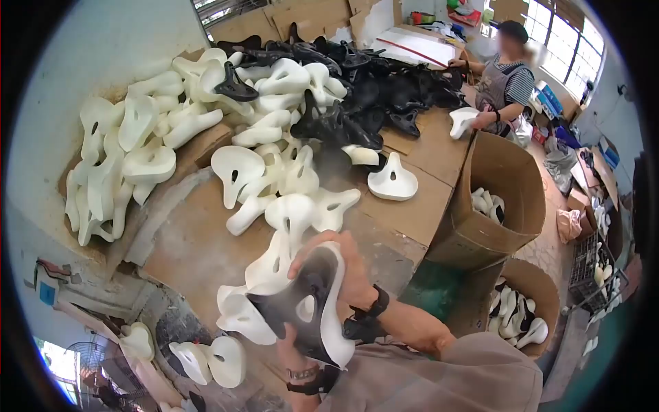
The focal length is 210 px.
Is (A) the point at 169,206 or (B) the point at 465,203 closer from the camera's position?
(A) the point at 169,206

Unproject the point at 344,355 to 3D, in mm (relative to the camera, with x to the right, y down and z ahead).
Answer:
(26, 242, 279)

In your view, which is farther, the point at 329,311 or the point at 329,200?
the point at 329,200

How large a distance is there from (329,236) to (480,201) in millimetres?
1422

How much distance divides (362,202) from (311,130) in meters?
0.446

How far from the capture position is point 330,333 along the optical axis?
0.273 m

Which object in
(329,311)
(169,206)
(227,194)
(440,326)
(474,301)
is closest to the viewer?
(329,311)

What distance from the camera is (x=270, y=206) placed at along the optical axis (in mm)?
845

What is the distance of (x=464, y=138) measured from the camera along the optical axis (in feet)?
3.436

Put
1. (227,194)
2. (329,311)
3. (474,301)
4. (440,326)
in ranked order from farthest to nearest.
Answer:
(474,301), (227,194), (440,326), (329,311)

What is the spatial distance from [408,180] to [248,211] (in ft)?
2.326

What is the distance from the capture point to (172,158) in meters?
0.567

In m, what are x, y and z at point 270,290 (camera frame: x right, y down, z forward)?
(-0.106, 0.154, 0.354)

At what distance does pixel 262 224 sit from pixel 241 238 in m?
0.108

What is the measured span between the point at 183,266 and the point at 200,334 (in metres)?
0.318

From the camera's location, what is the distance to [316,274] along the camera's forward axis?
267mm

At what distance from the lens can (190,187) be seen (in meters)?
0.720

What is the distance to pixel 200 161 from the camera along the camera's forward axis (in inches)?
26.83

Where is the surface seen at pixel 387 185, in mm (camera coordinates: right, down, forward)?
(268, -90, 921)

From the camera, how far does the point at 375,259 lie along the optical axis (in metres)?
0.801

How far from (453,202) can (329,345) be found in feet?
3.206

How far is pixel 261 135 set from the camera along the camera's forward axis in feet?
2.681

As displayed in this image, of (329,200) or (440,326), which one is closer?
(440,326)
